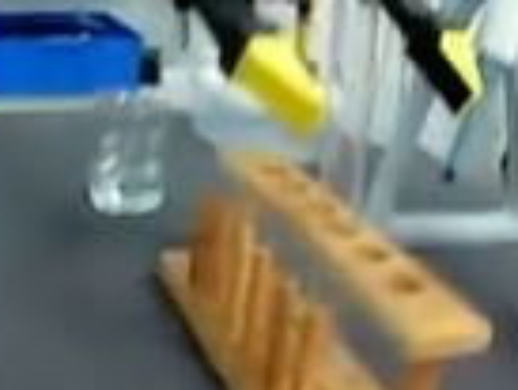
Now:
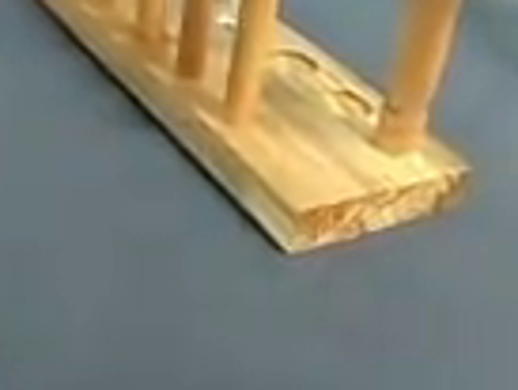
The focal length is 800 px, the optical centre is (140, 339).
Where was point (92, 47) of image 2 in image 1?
[208, 356]
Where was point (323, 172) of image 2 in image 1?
out of view
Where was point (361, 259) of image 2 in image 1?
out of view
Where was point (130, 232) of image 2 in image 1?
out of view
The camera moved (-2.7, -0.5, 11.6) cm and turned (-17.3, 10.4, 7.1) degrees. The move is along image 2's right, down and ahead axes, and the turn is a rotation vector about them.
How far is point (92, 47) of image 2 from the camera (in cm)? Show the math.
Match in image 1: (208, 356)
Lens distortion: too large to triangulate
Estimated depth ~ 28.3 cm
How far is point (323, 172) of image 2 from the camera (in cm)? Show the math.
Match in image 1: out of view, so can't triangulate
Estimated depth ~ 21.3 cm
